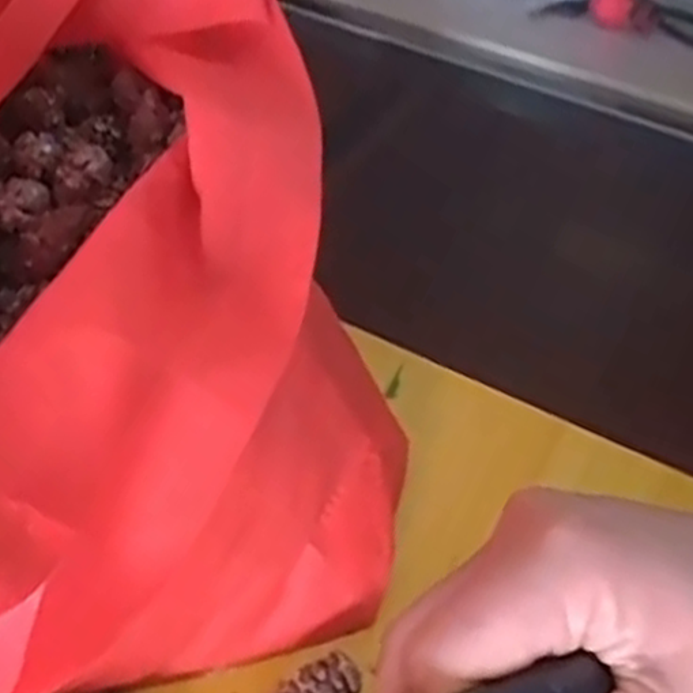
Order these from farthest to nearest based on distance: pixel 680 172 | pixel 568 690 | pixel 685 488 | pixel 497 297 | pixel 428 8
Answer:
1. pixel 497 297
2. pixel 428 8
3. pixel 680 172
4. pixel 685 488
5. pixel 568 690

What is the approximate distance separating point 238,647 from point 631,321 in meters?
0.54

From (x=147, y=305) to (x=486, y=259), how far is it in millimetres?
551

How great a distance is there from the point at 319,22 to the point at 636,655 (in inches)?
22.15

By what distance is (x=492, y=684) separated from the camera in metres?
0.21

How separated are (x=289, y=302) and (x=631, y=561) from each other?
166 mm

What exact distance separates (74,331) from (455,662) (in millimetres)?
165

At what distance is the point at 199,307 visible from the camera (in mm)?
354

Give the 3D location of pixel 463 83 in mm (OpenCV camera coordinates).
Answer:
(77, -173, 656)

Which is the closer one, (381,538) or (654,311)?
(381,538)

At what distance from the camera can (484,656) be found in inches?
8.27

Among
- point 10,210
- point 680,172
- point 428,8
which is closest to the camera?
point 10,210

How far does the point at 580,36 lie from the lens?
690 mm

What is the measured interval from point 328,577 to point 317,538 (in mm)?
17

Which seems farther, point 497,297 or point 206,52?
point 497,297

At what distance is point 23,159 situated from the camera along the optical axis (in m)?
0.45

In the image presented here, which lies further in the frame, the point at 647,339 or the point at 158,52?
the point at 647,339

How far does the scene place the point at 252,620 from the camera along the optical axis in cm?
38.3

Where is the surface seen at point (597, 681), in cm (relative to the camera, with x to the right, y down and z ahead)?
(5.3, 7.1, 22.0)

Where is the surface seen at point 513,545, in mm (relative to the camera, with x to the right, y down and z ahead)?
(37, 44, 227)

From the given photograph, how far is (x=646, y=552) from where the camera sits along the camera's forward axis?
22.5 cm

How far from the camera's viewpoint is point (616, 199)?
703 mm

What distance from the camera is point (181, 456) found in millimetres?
307
